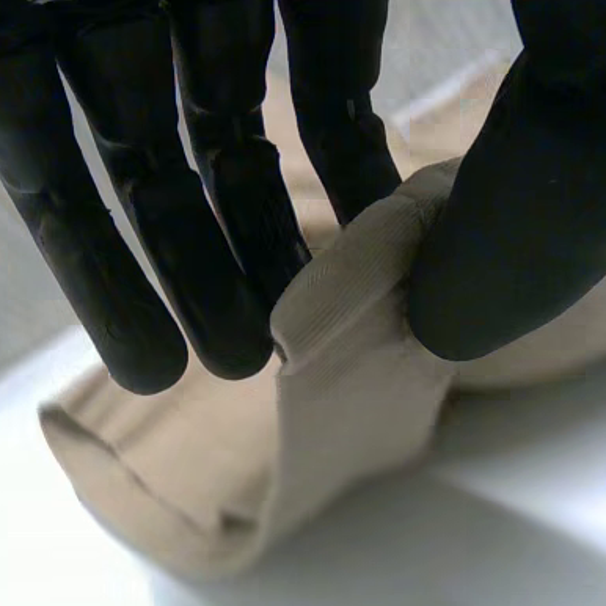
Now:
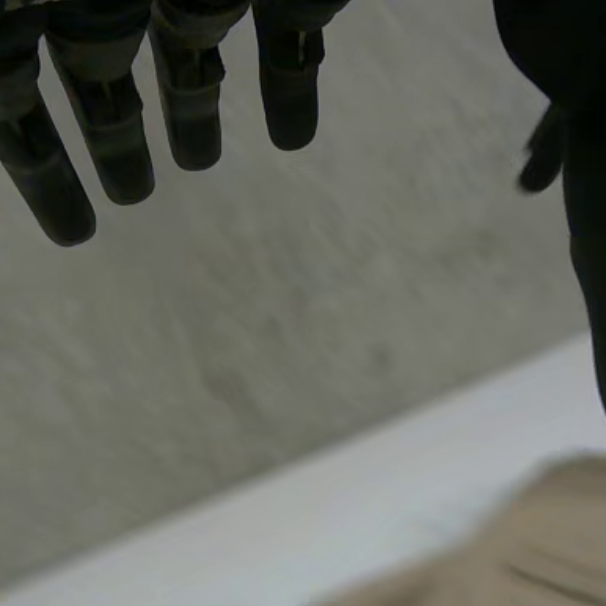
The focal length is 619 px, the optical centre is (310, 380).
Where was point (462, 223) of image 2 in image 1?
out of view
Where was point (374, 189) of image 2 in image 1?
out of view
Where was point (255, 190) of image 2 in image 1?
out of view
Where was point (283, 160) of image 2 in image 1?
out of view
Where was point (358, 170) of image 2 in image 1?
out of view
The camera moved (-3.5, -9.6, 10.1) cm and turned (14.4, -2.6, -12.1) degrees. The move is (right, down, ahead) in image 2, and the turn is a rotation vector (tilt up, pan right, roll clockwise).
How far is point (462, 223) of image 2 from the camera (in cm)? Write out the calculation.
Same point in image 1: out of view, so can't triangulate
Estimated depth ≈ 73.4 cm
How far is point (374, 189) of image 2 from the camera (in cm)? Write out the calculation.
Same point in image 1: out of view, so can't triangulate
Estimated depth ≈ 68.1 cm
